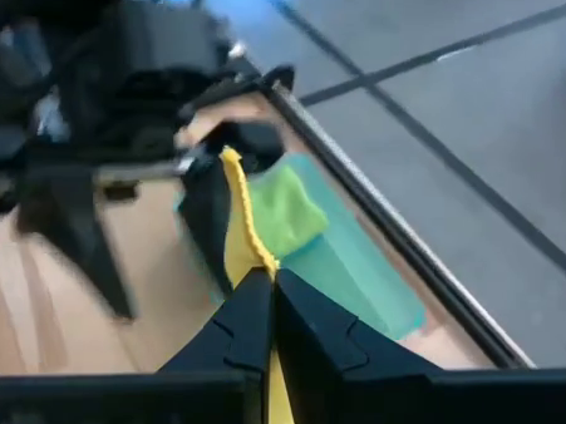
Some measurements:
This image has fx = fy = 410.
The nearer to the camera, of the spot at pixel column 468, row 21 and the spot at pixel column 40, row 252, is the spot at pixel column 40, row 252.
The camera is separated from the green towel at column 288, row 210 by 50.3 cm.
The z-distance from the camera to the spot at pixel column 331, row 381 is 6.4 cm.
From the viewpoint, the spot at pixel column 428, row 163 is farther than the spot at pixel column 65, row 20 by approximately 166.3 cm.
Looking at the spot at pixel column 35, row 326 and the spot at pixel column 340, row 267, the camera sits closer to the spot at pixel column 35, row 326.
